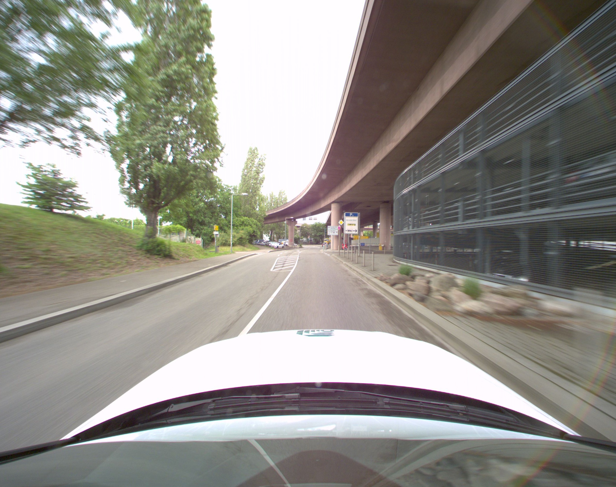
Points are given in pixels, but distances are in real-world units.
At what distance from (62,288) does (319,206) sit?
4801 centimetres

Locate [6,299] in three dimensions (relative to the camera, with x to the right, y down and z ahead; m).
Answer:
(-8.04, 1.48, 6.06)

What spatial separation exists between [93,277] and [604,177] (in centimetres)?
1664

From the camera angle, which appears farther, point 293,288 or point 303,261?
point 303,261

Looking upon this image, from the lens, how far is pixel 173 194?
1722cm

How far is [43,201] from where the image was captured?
47.7 feet

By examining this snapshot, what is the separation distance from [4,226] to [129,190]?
21.6ft

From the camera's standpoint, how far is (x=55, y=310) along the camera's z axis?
491 centimetres

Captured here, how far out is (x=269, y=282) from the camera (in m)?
9.09

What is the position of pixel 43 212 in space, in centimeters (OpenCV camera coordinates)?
(-1596, -174, 1369)

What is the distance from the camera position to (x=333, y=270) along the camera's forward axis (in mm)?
12522

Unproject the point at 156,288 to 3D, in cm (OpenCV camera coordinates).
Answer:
(-530, 155, 782)

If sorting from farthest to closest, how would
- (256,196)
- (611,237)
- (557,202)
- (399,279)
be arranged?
(256,196) > (399,279) > (557,202) > (611,237)

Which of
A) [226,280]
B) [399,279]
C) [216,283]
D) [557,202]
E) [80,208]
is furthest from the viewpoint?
[80,208]

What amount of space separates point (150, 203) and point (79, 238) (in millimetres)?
4525

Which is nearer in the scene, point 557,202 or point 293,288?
point 557,202

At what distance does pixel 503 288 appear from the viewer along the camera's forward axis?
554 centimetres

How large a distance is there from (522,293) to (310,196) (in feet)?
155

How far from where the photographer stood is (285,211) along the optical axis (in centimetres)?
7718

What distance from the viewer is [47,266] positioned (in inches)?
374

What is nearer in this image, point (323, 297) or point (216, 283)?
point (323, 297)

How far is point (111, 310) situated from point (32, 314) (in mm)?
1223

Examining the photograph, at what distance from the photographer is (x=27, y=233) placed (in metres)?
10.8
